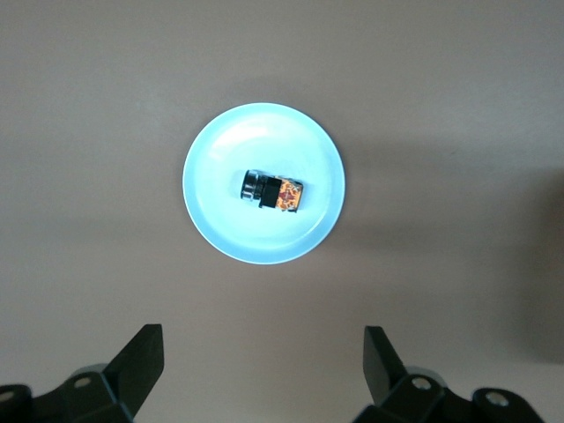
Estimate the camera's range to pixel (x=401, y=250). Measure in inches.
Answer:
Somewhere near 16.5 inches.
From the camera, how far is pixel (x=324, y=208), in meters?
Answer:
Close to 0.401 meters.
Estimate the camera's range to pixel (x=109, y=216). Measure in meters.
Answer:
Around 0.422 meters.
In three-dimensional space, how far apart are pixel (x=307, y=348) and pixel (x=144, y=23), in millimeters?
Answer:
It comes to 437 millimeters.
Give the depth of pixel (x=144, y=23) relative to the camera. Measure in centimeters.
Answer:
Looks like 37.2 centimeters.
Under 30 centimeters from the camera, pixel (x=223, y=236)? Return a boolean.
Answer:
False
